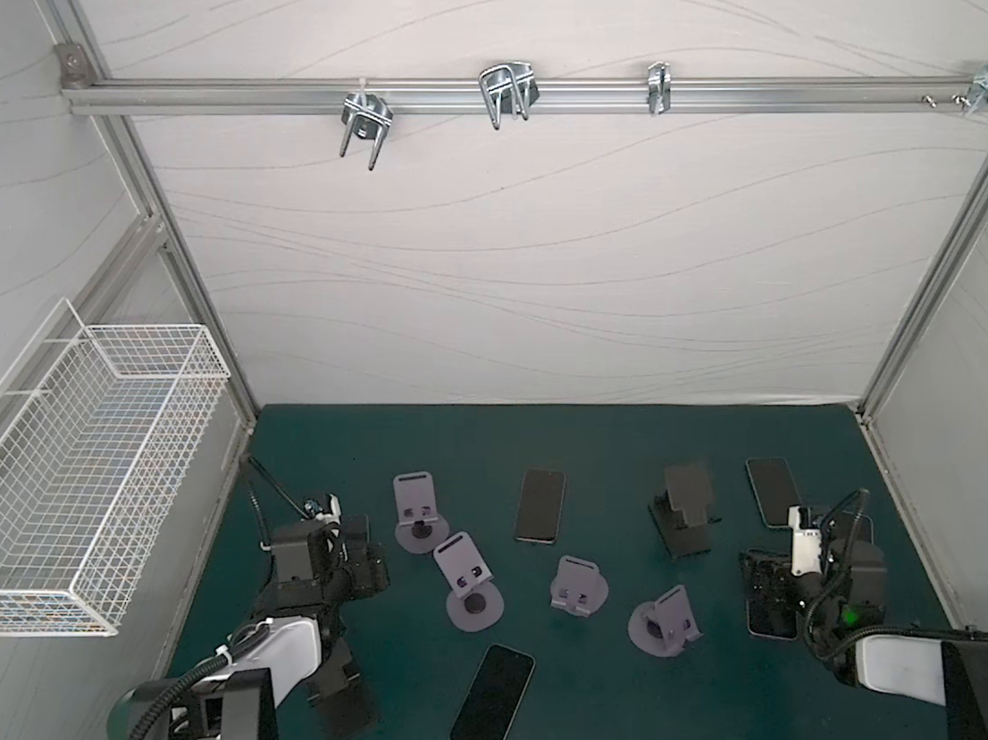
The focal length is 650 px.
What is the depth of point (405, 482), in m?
0.993
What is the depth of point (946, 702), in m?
0.517
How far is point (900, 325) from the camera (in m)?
1.138
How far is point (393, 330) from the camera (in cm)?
114.2
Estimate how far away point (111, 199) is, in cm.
88.2
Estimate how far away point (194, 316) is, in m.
1.069
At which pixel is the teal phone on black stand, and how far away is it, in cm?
(361, 561), 84.6 cm
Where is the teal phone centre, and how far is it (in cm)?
(482, 726), 88.0 cm
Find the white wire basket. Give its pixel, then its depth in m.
(43, 517), 0.692 m
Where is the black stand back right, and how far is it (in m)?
(682, 519), 0.992 m
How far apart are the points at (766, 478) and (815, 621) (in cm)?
41.2
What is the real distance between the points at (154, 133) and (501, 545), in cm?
76.2
